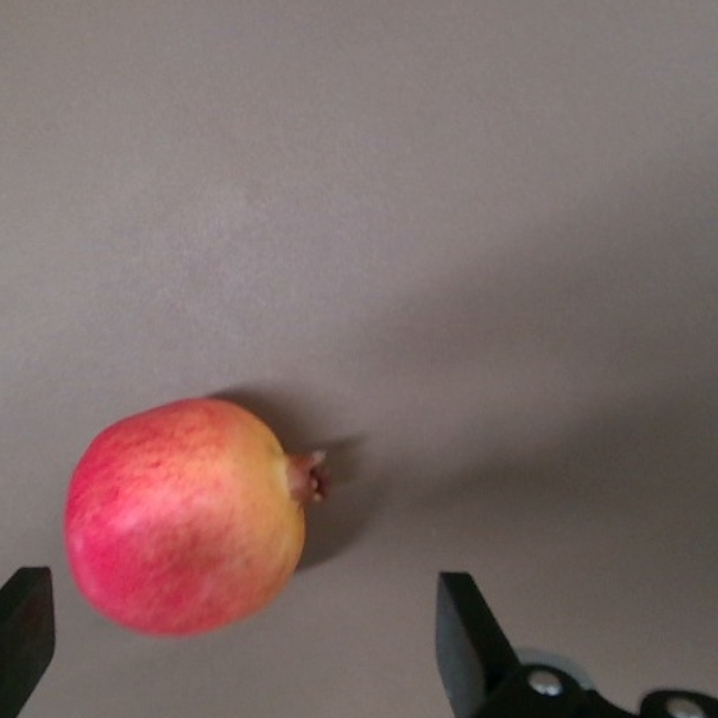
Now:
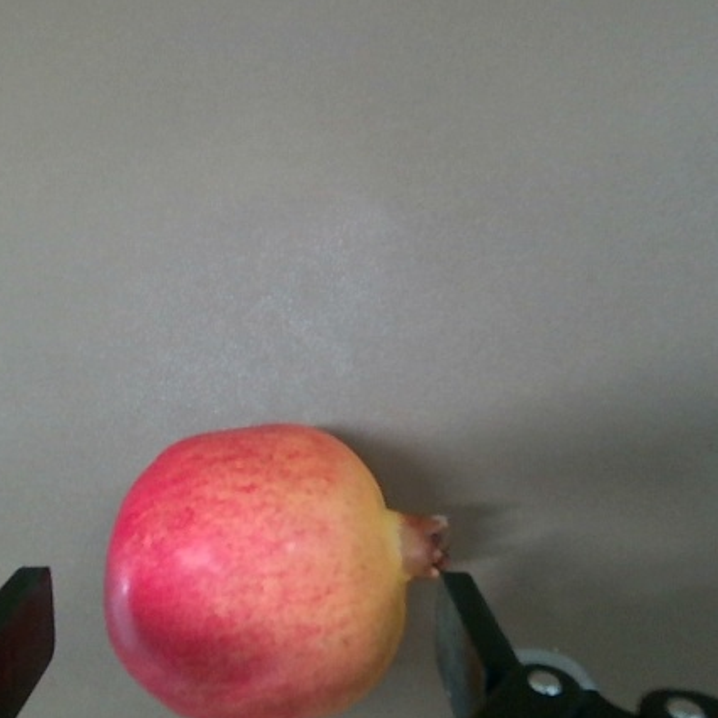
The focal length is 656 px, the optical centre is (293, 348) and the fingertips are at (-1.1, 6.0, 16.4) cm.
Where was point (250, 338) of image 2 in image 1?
[156, 326]
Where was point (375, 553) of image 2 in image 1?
[264, 492]
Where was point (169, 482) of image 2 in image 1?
[98, 467]
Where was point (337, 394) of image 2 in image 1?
[234, 361]
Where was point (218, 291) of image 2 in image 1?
[122, 290]
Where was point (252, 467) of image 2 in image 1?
[158, 446]
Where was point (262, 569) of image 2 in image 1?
[174, 523]
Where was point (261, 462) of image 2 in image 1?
[164, 440]
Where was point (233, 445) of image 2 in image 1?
[145, 428]
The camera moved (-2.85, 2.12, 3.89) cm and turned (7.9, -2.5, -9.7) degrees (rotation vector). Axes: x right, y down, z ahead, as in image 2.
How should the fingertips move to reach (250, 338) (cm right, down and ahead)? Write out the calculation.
In image 1: (156, 326)
Lens distortion: small
With the camera's turn undone = (156, 326) rotated by (-7.9, 2.5, 9.7) degrees = (183, 396)
Disparity in x = 183 - 250 = -67 px
Pixels from centre = 183 - 293 = -110 px
Depth = (focal length * move right - pixels from centre * move ahead) / disparity = (656 * (-2.85) - (-110) * 3.89) / (-67) = (-1869.6 - (-427.9)) / (-67) = -1441.7 / (-67) = 21.5 cm
Right of the camera = (x - centre x) * depth / focal length = (250 - 293) * 21.5 / 656 = -1.4 cm
Down from the camera = (y - centre y) * depth / focal length = (338 - 348) * 21.5 / 656 = -0.3 cm
Offset = (right, down, depth) - fingertips = (-1.4, -0.3, 21.5) - (-1.1, 6.0, 16.4) = (-0.3, -6.3, 5.1) cm
Is that point where the fingertips would close? no
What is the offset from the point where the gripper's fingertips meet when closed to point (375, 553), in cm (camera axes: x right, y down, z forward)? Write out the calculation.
In image 1: (264, 492)
Lens distortion: small
With the camera's turn undone = (264, 492) rotated by (-7.9, 2.5, 9.7) degrees = (259, 585)
Disparity in x = 259 - 375 = -116 px
Pixels from centre = 259 - 293 = -34 px
Depth = (focal length * move right - pixels from centre * move ahead) / disparity = (656 * (-2.85) - (-34) * 3.89) / (-116) = (-1869.6 - (-132.26)) / (-116) = -1737.34 / (-116) = 15.0 cm
Right of the camera = (x - centre x) * depth / focal length = (375 - 293) * 15.0 / 656 = 1.9 cm
Down from the camera = (y - centre y) * depth / focal length = (553 - 348) * 15.0 / 656 = 4.7 cm
Offset = (right, down, depth) - fingertips = (1.9, 4.7, 15.0) - (-1.1, 6.0, 16.4) = (3.0, -1.3, -1.4) cm
Is that point where the fingertips would close? maybe
